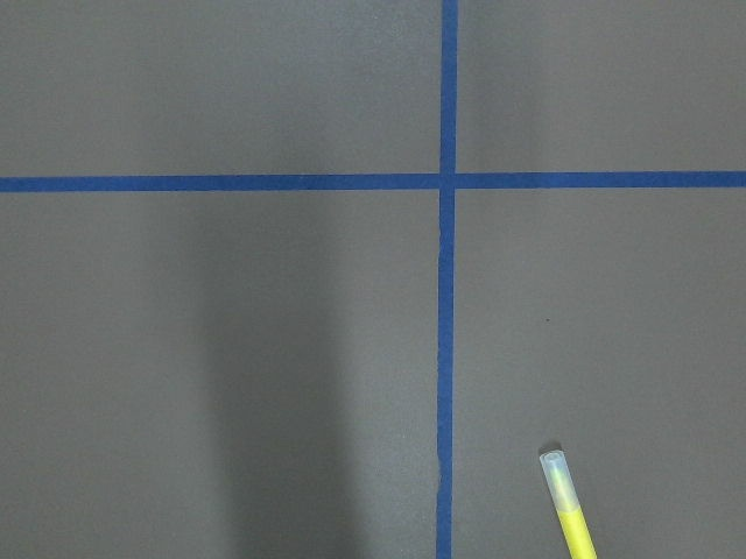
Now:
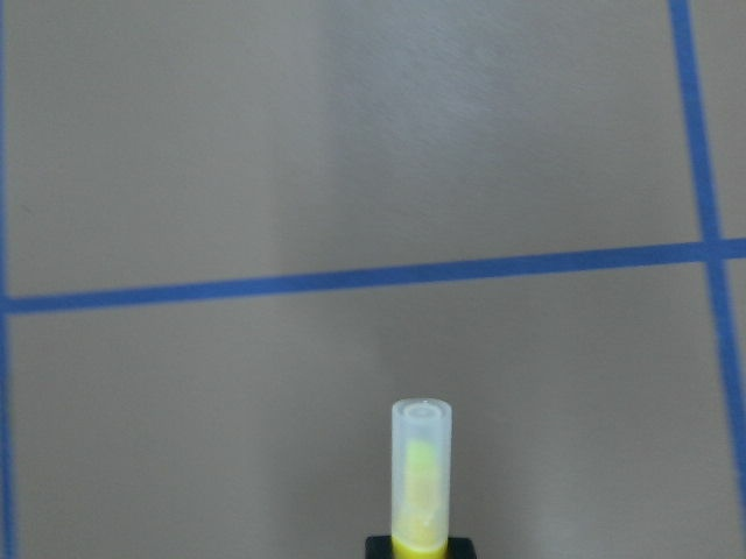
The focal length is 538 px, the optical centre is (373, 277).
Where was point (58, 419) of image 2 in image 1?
out of view
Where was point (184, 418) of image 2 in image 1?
[22, 291]
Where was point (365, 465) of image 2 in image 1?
[170, 334]
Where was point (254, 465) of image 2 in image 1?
[80, 331]
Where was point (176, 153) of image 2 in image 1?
[16, 60]
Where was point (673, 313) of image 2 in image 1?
[413, 228]
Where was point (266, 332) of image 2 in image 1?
[92, 223]
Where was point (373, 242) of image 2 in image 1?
[184, 154]
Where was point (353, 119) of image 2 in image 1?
[172, 44]
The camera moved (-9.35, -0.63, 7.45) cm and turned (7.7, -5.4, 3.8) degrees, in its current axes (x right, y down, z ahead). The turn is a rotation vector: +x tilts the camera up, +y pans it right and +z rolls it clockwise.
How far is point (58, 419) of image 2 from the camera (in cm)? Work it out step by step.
In image 1: out of view, so can't triangulate
Estimated depth ≈ 31.4 cm
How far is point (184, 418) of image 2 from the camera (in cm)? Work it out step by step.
In image 1: (22, 291)
Lens distortion: small
Corrected for the turn = (22, 291) rotated by (-7.7, 5.4, -3.8) degrees = (90, 382)
Parallax in x = 90 - 184 = -94 px
Pixels from centre = 90 - 373 = -283 px
Depth = (focal length * move right - pixels from centre * move ahead) / parallax = (538 * (-9.35) - (-283) * 7.45) / (-94) = (-5030.3 - (-2108.35)) / (-94) = -2921.95 / (-94) = 31.1 cm
